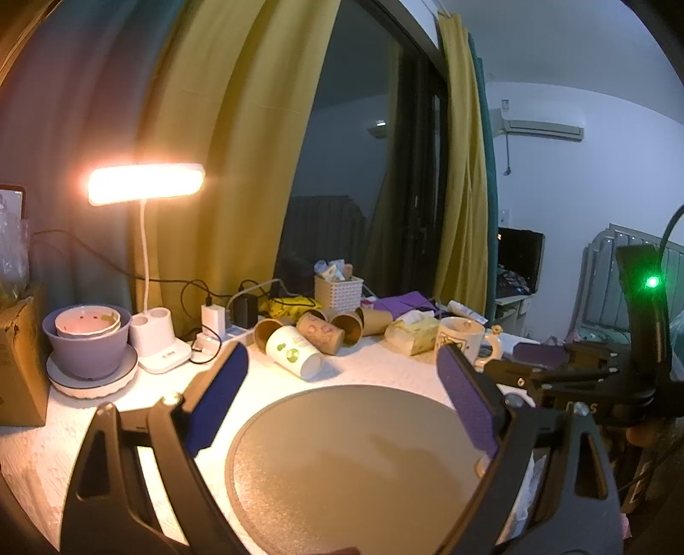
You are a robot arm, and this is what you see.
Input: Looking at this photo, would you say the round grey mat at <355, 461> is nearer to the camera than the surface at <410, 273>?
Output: yes
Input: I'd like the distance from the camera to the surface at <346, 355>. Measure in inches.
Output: approximately 19.9in
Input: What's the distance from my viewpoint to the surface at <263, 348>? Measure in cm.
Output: approximately 48.4cm
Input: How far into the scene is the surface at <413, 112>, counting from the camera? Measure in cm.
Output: approximately 116.7cm
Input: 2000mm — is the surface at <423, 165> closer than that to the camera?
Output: yes
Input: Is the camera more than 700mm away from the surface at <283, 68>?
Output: no
